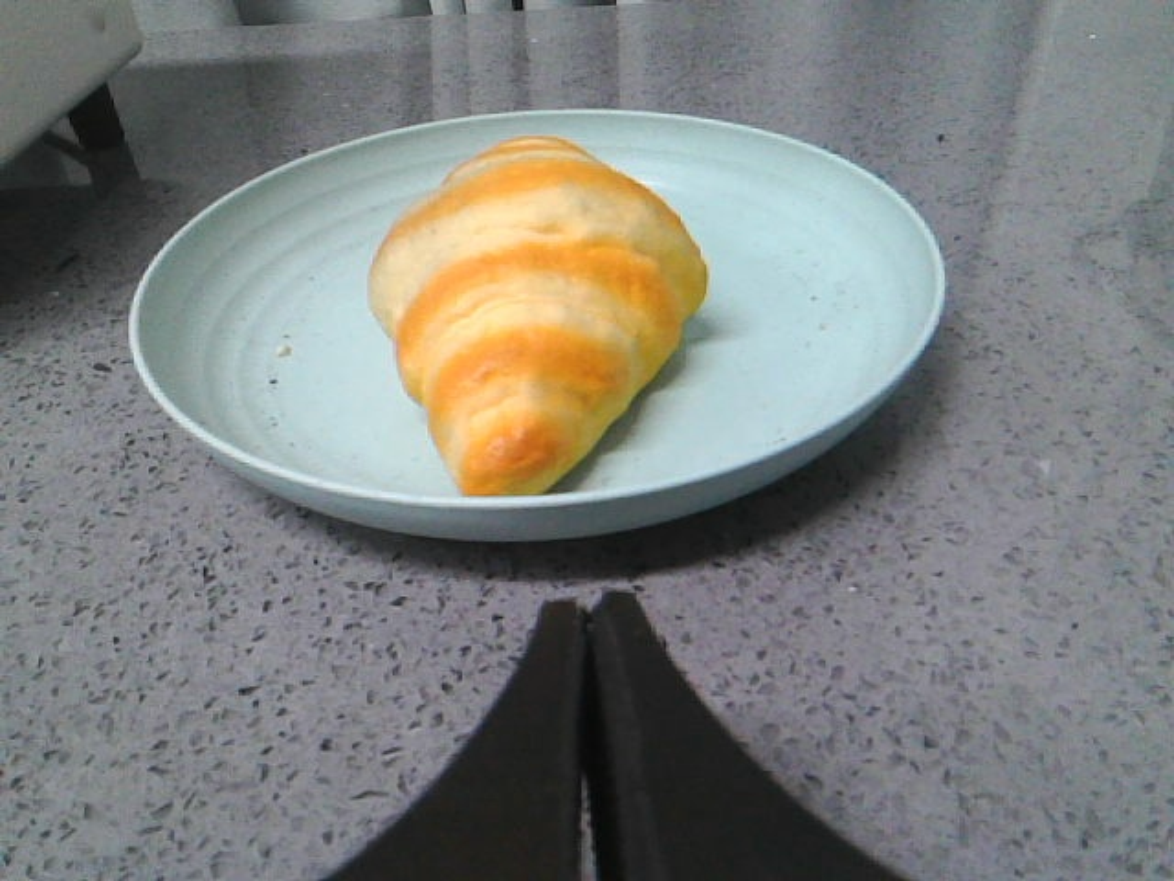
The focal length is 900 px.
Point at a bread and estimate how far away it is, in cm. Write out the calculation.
Pixel: (534, 303)
Endpoints: (420, 403), (653, 191)
Span in the image = √((653 − 420)² + (403 − 191)²) = 315 px
Actual span ≈ 7.4 cm
Depth = focal length × actual span ÷ span in the image = 900 × 7.4 ÷ 315 = 21.1 cm
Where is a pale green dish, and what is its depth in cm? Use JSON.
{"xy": [809, 278], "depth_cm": 26.1}
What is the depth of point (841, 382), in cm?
22.0
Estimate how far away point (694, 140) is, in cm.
30.1
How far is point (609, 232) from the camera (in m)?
0.20
